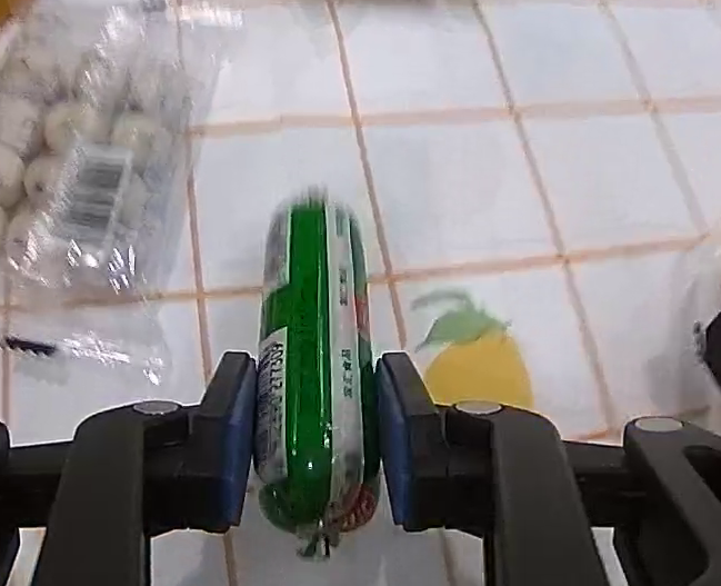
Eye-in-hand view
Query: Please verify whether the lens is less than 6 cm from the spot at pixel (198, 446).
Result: No
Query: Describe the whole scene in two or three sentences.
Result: A black two-fingered gripper with blue pads is around a tube-shaped package with green and white wrapping. Beneath it is a white surface with an orange grid pattern and a printed yellow fruit with green leaves. A clear plastic bag of round, pale items lies at the upper left.
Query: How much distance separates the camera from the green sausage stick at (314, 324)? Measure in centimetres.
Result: 14.6 cm
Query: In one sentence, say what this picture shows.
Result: It shows a gripper at a green and white tube-shaped package above a checked surface, with a clear bag of round, pale items nearby.
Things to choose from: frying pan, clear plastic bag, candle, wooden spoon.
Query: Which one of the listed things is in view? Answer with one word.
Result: Bag
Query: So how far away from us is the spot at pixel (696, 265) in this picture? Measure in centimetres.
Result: 22.6 cm
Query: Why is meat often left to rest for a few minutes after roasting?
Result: Resting helps the meat keep more of its juices when it is cut.
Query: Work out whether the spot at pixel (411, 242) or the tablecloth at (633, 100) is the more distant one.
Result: The tablecloth at (633, 100)
